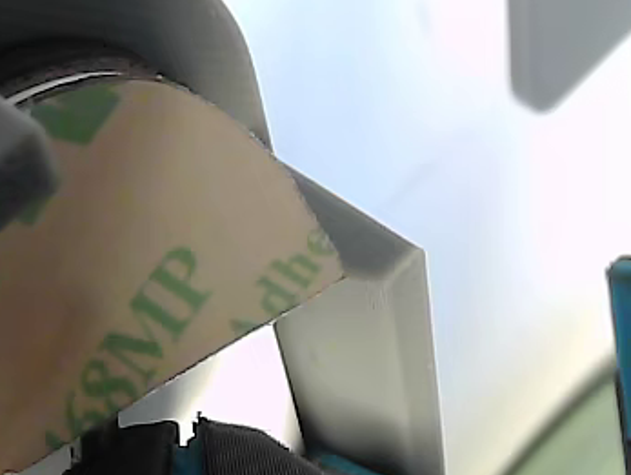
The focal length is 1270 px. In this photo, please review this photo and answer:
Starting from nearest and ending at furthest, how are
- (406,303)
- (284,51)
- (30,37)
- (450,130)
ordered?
(30,37)
(406,303)
(284,51)
(450,130)

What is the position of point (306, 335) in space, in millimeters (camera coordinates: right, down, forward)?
(-1, 11, 142)

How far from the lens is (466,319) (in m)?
0.422

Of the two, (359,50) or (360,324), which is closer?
(360,324)

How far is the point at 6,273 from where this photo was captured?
0.106 meters

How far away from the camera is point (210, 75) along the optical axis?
12.4 cm

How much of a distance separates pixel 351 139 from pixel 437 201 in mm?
57

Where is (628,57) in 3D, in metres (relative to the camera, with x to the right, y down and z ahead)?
(0.107, -0.061, 0.415)

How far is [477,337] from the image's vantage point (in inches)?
17.16

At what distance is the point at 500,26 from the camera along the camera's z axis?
1.123 feet

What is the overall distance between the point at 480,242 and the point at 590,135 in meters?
0.060

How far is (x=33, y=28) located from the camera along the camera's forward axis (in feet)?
0.341

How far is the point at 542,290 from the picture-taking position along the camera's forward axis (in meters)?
0.459

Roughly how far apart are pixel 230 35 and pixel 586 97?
0.985 feet

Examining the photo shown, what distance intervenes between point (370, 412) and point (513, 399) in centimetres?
35.6

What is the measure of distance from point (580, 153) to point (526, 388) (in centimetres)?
11.6

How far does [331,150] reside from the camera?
31.3 cm

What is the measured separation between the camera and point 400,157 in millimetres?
339

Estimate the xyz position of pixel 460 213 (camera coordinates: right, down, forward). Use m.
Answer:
(0.044, -0.007, 0.381)

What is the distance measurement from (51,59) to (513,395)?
409mm

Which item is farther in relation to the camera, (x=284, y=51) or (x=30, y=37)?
(x=284, y=51)

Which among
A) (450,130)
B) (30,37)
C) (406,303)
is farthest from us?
(450,130)
